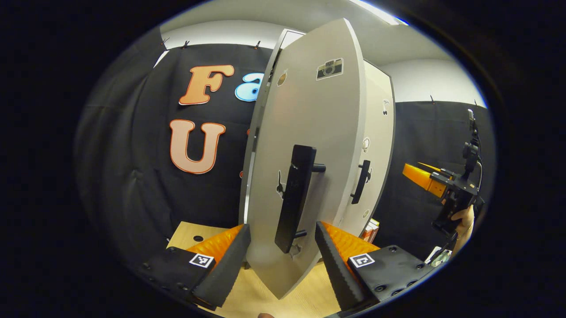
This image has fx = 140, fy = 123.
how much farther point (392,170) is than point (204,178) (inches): 15.7
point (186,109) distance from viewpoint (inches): 21.9
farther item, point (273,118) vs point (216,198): point (216,198)
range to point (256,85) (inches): 26.4
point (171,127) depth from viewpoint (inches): 21.2
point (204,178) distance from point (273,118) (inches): 22.8
